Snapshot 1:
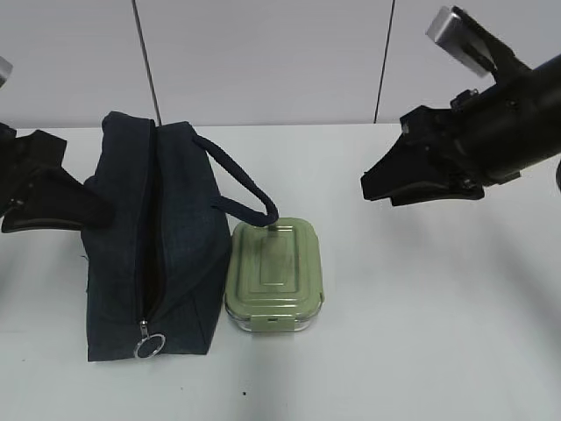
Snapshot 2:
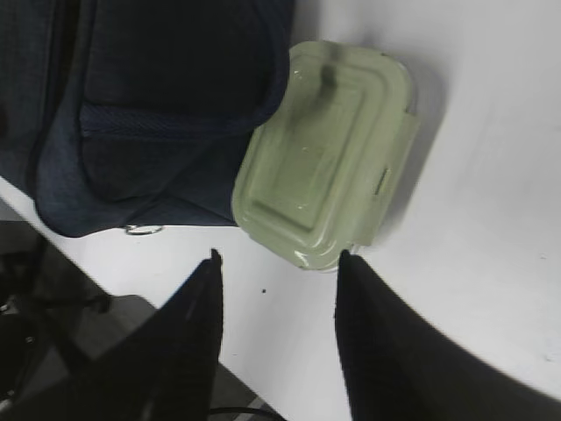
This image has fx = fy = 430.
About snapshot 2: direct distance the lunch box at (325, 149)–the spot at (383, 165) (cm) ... 4
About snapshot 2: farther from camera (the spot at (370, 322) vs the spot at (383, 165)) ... spot at (383, 165)
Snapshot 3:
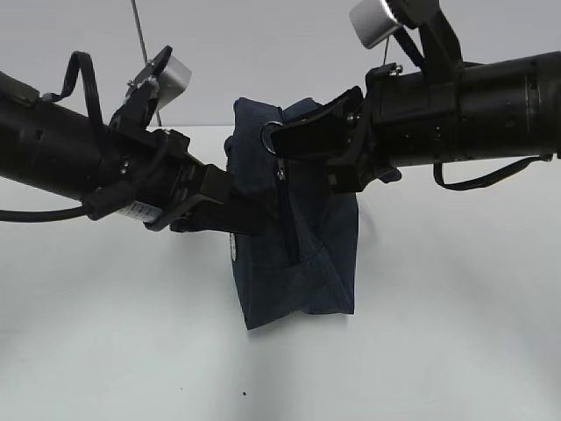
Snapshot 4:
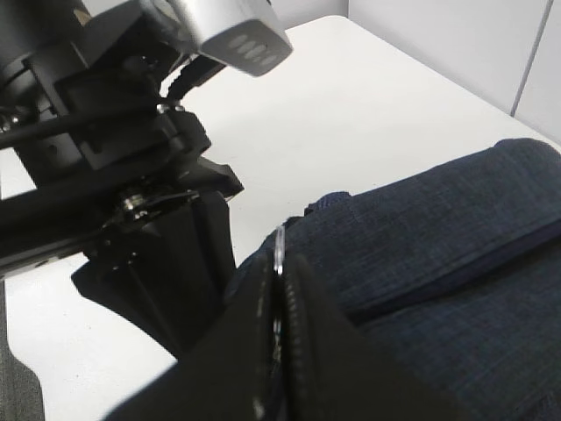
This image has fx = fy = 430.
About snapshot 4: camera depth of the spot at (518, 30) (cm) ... 51
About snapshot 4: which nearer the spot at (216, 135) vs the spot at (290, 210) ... spot at (290, 210)
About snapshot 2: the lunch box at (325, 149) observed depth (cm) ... 27
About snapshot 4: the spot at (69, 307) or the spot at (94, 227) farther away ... spot at (69, 307)
